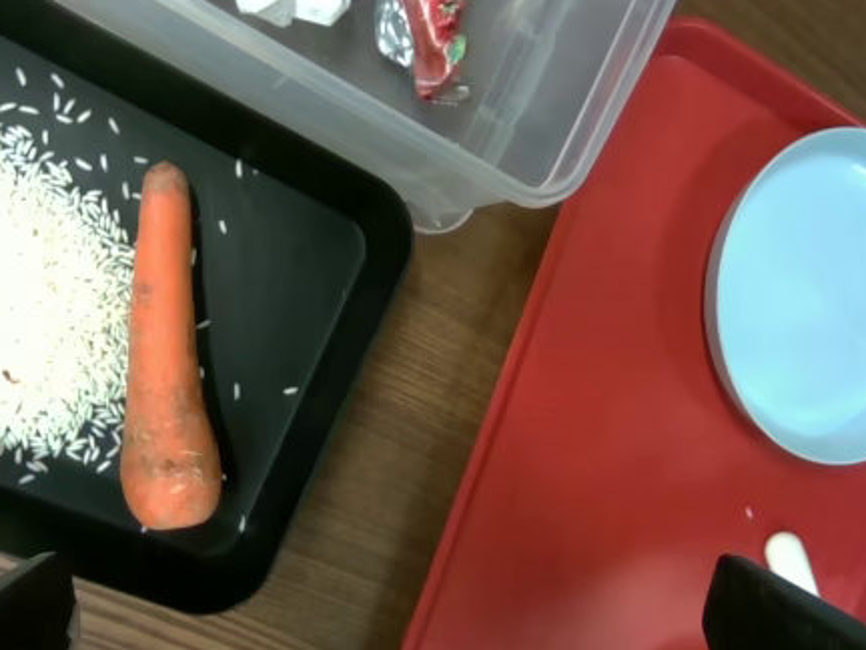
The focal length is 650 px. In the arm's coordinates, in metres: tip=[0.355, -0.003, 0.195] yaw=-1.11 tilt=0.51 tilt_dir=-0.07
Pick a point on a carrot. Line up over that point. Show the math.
Carrot: pixel (169, 476)
Spot straight below the gripper: (268, 421)
Gap right in the image ≈ -0.040 m
Gap up in the image ≈ -0.016 m
Image right, in the arm's axes = (cos(yaw), sin(yaw)) = (cos(-1.11), sin(-1.11)) = (0.445, -0.896)
Image up, in the arm's axes = (-sin(yaw), cos(yaw)) = (0.896, 0.445)
Move = gap right × image right + gap up × image up = -0.040 × (0.445, -0.896) + (-0.016) × (0.896, 0.445) = (-0.032, 0.029) m
Goal = tip + move = (0.355, -0.003) + (-0.032, 0.029) = (0.323, 0.026) m
Distance to move = √((-0.032)² + 0.029²) = 0.043 m
Already lined up (within 0.02 m)? 0.043 ≥ 0.02, so no
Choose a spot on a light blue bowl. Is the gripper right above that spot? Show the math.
Light blue bowl: pixel (838, 273)
Spot straight below the gripper: (268, 421)
Gap right in the image ≈ 0.326 m
Gap up in the image ≈ 0.079 m
Image right, in the arm's axes = (cos(yaw), sin(yaw)) = (cos(-1.11), sin(-1.11)) = (0.445, -0.896)
Image up, in the arm's axes = (-sin(yaw), cos(yaw)) = (0.896, 0.445)
Move = gap right × image right + gap up × image up = 0.326 × (0.445, -0.896) + 0.079 × (0.896, 0.445) = (0.216, -0.257) m
Goal = tip + move = (0.355, -0.003) + (0.216, -0.257) = (0.571, -0.260) m
Distance to move = √(0.216² + (-0.257)²) = 0.336 m
Lined up (within 0.02 m)? 0.336 ≥ 0.02, so no
